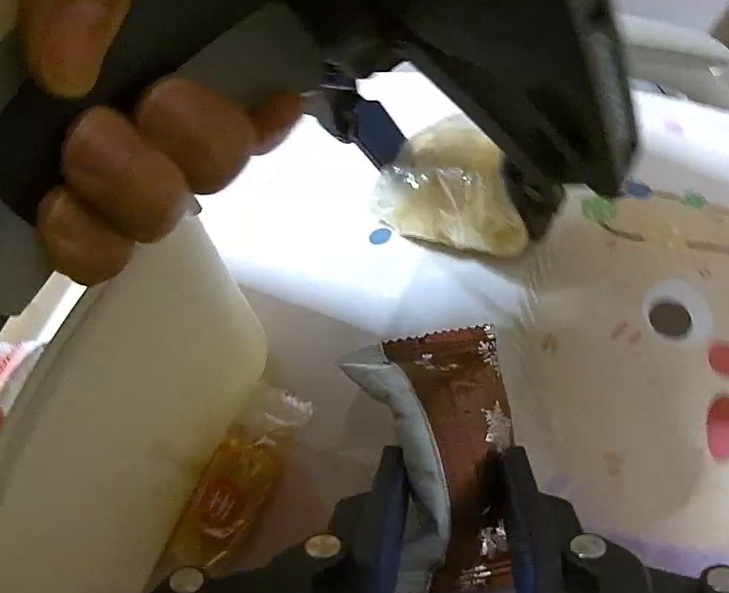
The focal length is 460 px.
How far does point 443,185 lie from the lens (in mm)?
174

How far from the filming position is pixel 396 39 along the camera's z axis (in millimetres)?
76

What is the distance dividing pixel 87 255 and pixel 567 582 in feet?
0.332

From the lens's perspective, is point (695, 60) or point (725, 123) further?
point (695, 60)

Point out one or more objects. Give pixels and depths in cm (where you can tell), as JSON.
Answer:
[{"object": "orange-tinted clear packet", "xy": [236, 477]}, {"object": "cream plastic bin", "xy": [102, 425], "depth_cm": 10.7}]

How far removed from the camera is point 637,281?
0.156 m

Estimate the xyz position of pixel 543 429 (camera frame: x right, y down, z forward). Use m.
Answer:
(0.057, 0.043, 0.134)

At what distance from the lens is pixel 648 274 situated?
0.513 feet

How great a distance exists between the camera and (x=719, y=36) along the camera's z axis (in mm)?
310

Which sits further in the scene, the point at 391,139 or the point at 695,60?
the point at 695,60

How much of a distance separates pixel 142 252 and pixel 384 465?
82mm

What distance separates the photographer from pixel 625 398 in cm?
13.1

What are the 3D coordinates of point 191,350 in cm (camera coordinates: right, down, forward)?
(-5.4, 1.5, 13.3)

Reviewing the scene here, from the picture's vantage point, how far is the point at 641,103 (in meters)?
0.227

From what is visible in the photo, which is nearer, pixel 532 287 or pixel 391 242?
pixel 532 287

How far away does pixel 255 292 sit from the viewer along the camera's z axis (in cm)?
20.9

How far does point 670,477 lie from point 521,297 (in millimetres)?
86

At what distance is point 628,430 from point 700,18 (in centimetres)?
47.8
